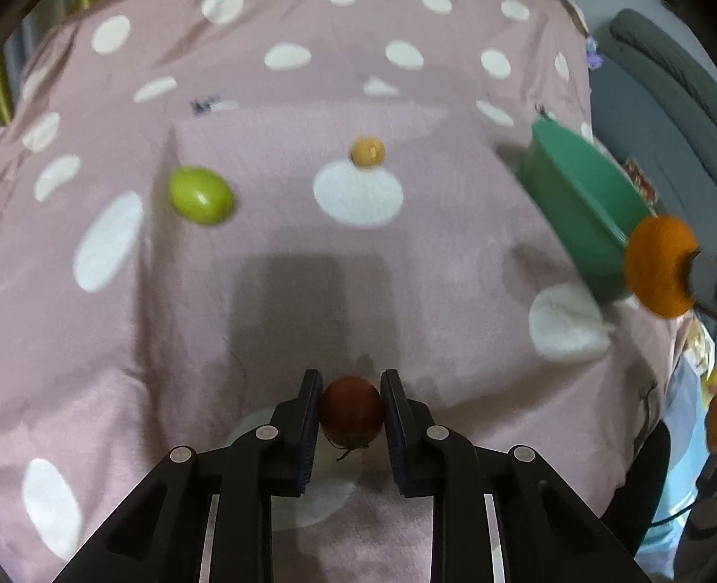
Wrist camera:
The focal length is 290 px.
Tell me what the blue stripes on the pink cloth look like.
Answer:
It has white dots, not blue stripes.
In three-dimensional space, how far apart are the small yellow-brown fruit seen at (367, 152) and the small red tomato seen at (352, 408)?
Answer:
187 mm
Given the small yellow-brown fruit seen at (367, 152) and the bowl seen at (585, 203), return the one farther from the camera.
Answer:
the small yellow-brown fruit
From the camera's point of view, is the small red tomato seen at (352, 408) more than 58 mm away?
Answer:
yep
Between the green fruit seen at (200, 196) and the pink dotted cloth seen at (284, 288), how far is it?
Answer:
79 mm
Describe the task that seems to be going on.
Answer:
A gripper seems to be picking up small, round, fruit-like items from a cloth, perhaps to put them in the green container.
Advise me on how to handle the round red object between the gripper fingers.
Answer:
Hold it gently, with just enough force to keep it from slipping, so it isn't squashed.
